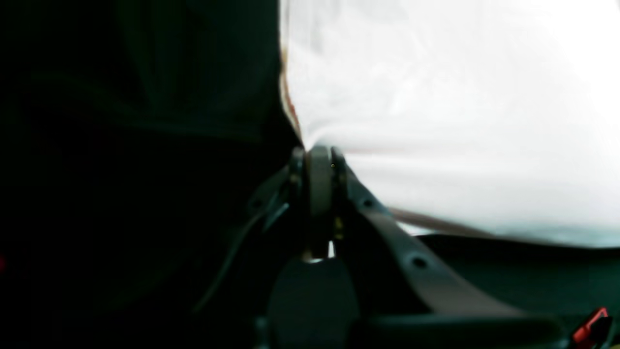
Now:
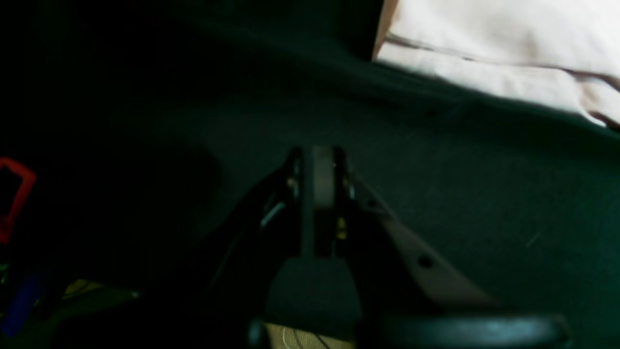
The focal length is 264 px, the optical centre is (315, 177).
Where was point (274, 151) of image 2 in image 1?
[213, 208]
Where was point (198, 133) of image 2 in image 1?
[149, 202]
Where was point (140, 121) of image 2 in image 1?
[98, 199]
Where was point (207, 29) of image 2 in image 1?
[154, 125]
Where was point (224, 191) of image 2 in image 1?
[173, 245]
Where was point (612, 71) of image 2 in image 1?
[437, 121]
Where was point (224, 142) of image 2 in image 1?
[171, 206]
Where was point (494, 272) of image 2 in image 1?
hidden
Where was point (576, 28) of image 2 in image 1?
[409, 99]
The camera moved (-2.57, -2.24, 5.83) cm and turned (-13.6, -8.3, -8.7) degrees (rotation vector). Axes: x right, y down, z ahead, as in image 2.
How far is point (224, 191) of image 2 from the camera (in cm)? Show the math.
Match in image 1: (173, 245)
Lens distortion: small
With the camera's turn undone = (173, 245) rotated by (13.6, 8.3, 8.7) degrees = (218, 161)
Parallax in y = 161 - 191 = -30 px
Pixels from centre = 161 - 177 = -16 px
Depth = (focal length · move down - pixels from centre · move ahead) / parallax = (264 · (-2.24) - (-16) · 5.83) / (-30) = (-591.36 - (-93.28)) / (-30) = -498.08 / (-30) = 16.6 cm
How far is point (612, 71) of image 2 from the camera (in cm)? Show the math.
Match in image 1: (437, 121)
Lens distortion: too large to triangulate
Depth by eye ≈ 17.2 cm
